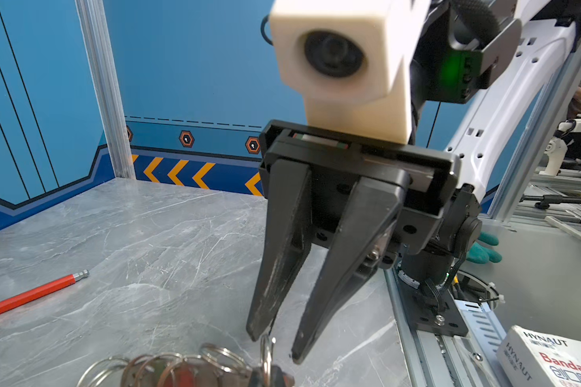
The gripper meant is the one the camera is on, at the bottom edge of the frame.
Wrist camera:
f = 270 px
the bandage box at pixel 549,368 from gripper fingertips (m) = 0.312
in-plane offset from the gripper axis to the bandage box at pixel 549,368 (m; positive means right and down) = (0.265, 0.131)
